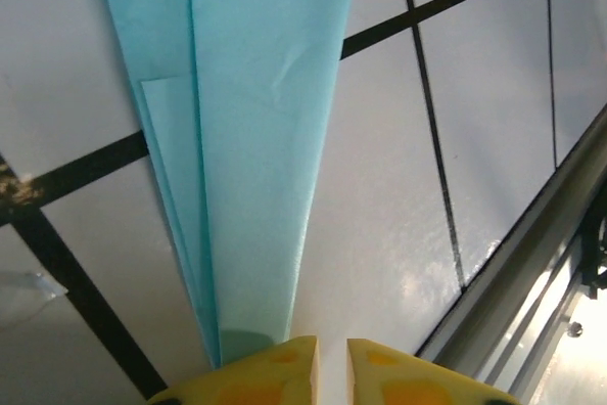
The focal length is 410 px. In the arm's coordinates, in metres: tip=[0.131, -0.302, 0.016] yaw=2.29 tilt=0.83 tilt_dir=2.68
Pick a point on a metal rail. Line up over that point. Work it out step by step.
Metal rail: pixel (531, 259)
Going straight down, the gripper lands at: (308, 345)
Error right in the picture ≈ 0.150 m
Error up in the picture ≈ -0.011 m (as if seen from straight overhead; perspective puts the point's pixel above the landing spot)
Picture right, in the arm's axes = (cos(yaw), sin(yaw)) = (cos(2.29), sin(2.29)) = (-0.659, 0.752)
Picture up, in the arm's axes = (-sin(yaw), cos(yaw)) = (-0.752, -0.659)
Move = error right · picture right + error up · picture up = 0.150 · (-0.659, 0.752) + (-0.011) · (-0.752, -0.659) = (-0.091, 0.120) m
Target = tip + move = (0.131, -0.302) + (-0.091, 0.120) = (0.040, -0.182) m
Distance to move = √((-0.091)² + 0.120²) = 0.151 m
Lined up already (within 0.02 m)? 0.151 ≥ 0.02, so no
